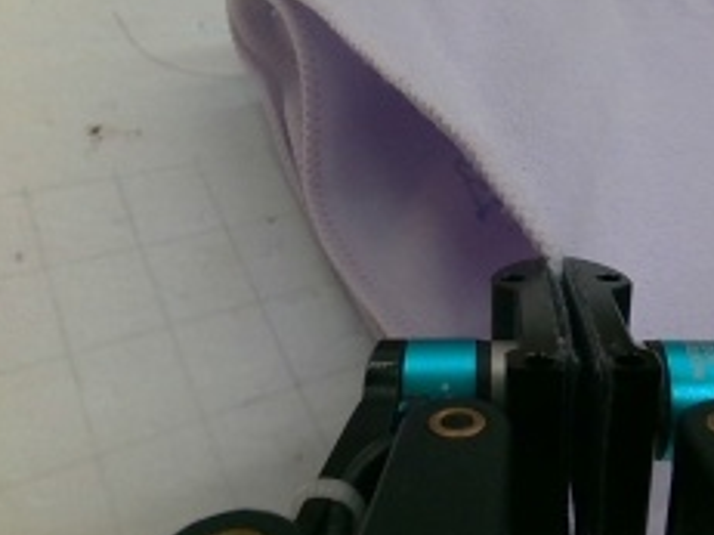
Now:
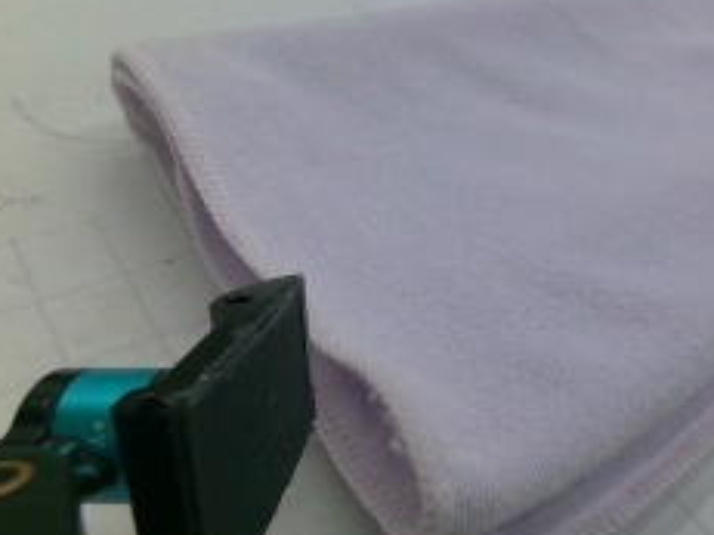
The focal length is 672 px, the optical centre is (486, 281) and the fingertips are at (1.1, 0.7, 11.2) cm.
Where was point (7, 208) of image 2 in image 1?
[110, 139]
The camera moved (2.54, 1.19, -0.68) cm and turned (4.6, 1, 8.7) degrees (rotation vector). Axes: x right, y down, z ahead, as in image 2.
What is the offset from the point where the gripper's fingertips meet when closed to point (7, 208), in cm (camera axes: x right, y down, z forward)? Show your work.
Match in image 1: (110, 139)
Lens distortion: small
With the camera's turn undone = (110, 139) rotated by (-4.6, -1, -8.7) degrees = (85, 252)
Shift in x = 85 - 7 = 78 px
Pixels from centre = 85 - 486 = -401 px
Depth = (focal length · move right - pixels from centre · move ahead) / shift = (672 · 2.54 - (-401) · (-0.68)) / 78 = (1706.88 - 272.68) / 78 = 1434.2 / 78 = 18.4 cm
Right of the camera = (x - centre x) · depth / focal length = (7 - 486) · 18.4 / 672 = -13.1 cm
Down from the camera = (y - centre y) · depth / focal length = (208 - 281) · 18.4 / 672 = -2.0 cm
From the fingertips = (right, down, depth) - fingertips = (-13.1, -2.0, 18.4) - (1.1, 0.7, 11.2) = (-14.2, -2.7, 7.2) cm
Between the fingers? no
